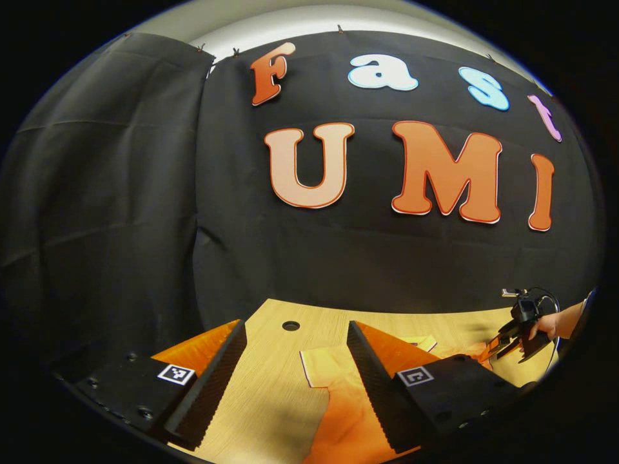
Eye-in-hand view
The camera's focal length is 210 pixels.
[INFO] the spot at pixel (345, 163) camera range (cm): 57.5
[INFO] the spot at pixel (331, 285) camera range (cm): 71.4
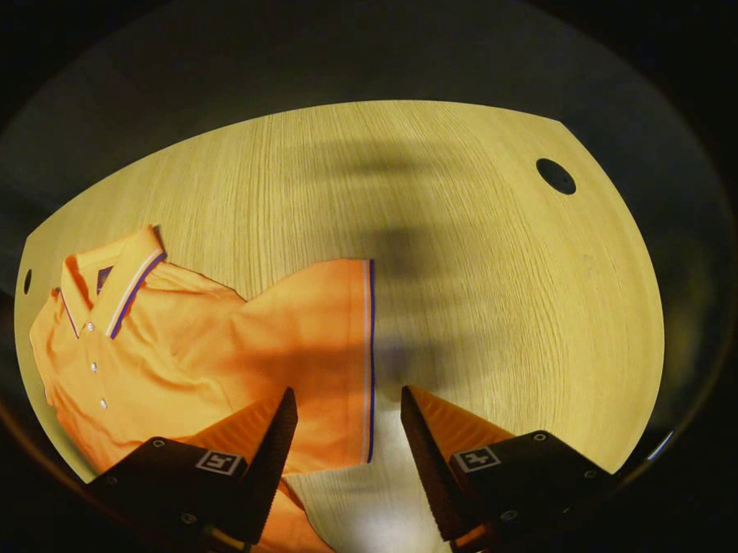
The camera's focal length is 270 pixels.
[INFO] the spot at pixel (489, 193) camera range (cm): 20.1
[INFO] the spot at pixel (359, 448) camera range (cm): 13.2
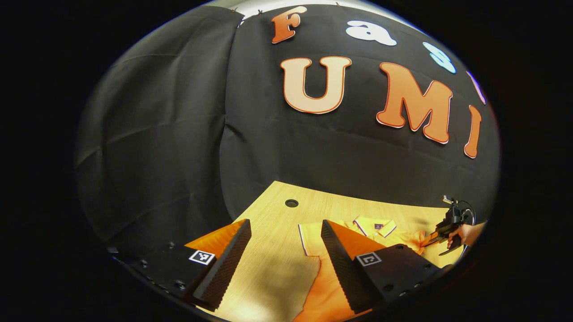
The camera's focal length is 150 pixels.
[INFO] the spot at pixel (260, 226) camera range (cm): 43.8
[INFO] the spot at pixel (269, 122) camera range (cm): 63.5
